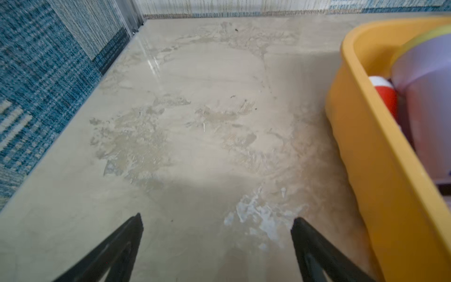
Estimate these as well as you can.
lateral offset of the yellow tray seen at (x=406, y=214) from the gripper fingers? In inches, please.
3.7 inches right.
